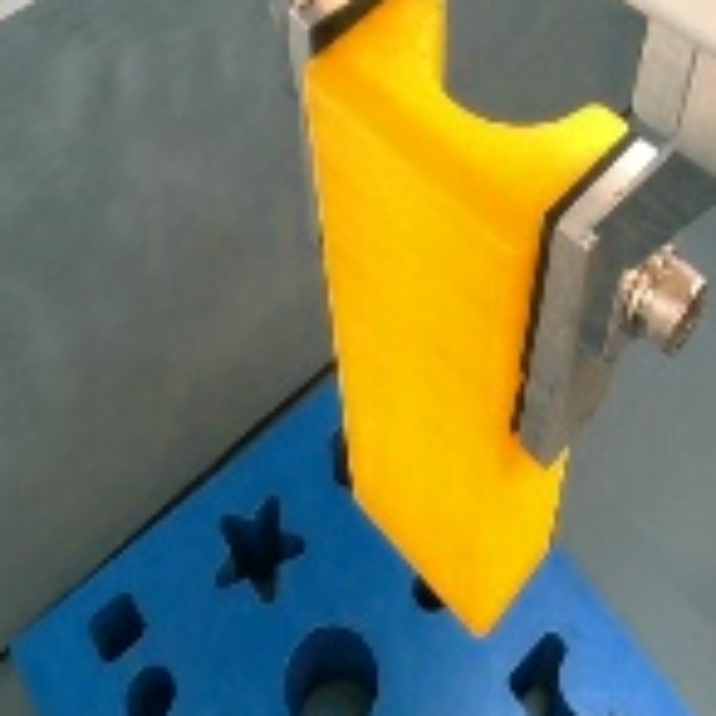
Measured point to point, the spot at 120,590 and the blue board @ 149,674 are 36 millimeters apart.
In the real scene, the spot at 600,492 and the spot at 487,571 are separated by 302 millimeters, point to point.
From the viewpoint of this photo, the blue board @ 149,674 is 356 millimeters away.
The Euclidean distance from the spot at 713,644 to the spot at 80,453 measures 353 millimeters.
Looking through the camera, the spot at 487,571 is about 167 millimeters away.
